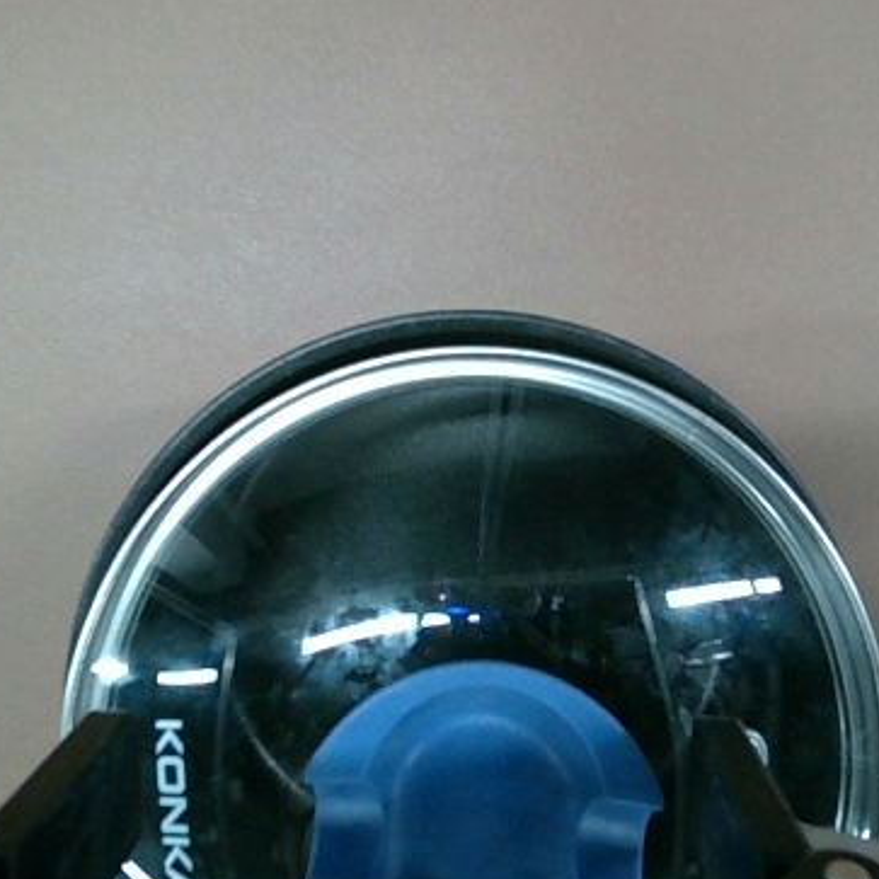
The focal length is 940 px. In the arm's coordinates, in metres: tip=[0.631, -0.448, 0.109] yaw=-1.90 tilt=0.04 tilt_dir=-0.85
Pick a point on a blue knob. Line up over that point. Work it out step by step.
Blue knob: at (485, 817)
Going straight down, the gripper lands at: (418, 733)
Offset right in the picture ≈ 0.011 m
Offset up in the picture ≈ -0.005 m
Picture right, in the arm's axes = (cos(yaw), sin(yaw)) = (cos(-1.90), sin(-1.90)) = (-0.323, -0.946)
Picture up, in the arm's axes = (-sin(yaw), cos(yaw)) = (0.946, -0.323)
Move = offset right × picture right + offset up × picture up = 0.011 × (-0.323, -0.946) + (-0.005) × (0.946, -0.323) = (-0.008, -0.009) m
Goal = tip + move = (0.631, -0.448) + (-0.008, -0.009) = (0.623, -0.457) m
Length of the move = √((-0.008)² + (-0.009)²) = 0.012 m
Lined up before moving (within 0.02 m)? 0.012 < 0.02, so yes
